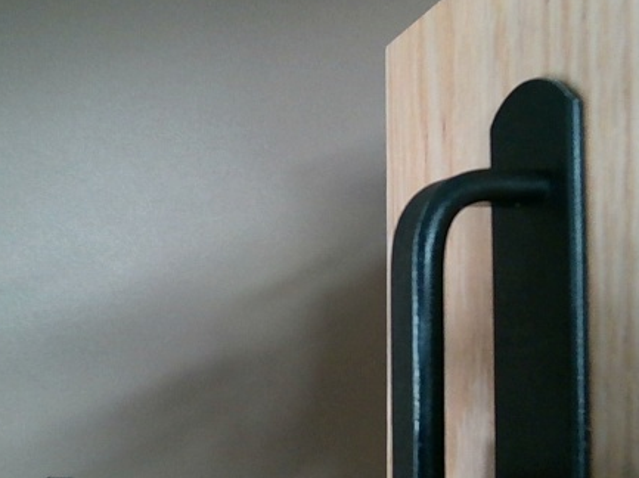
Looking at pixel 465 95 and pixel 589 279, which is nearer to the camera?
pixel 589 279

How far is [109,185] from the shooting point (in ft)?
1.093

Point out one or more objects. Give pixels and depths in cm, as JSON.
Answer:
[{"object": "bar", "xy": [416, 403], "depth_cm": 11.1}]

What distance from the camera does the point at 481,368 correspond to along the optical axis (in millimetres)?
155

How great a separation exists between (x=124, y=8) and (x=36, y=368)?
218 mm

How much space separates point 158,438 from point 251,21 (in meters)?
0.264

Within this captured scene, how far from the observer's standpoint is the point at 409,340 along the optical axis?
0.375 ft

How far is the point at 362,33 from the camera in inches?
15.18

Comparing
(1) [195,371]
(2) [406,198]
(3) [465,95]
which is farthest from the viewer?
(1) [195,371]

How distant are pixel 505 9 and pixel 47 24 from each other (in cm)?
27.4

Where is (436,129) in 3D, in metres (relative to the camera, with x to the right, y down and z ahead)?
(0.036, -0.034, 0.186)

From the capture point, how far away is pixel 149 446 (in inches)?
13.14

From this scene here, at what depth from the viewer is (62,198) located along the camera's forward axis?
0.325 m

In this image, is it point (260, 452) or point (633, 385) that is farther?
point (260, 452)

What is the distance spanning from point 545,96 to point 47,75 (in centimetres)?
28.8

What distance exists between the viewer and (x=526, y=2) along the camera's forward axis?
0.487 feet

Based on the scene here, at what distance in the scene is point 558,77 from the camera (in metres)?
0.136

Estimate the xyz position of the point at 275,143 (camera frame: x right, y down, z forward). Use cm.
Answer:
(-2.9, -6.0, 36.5)
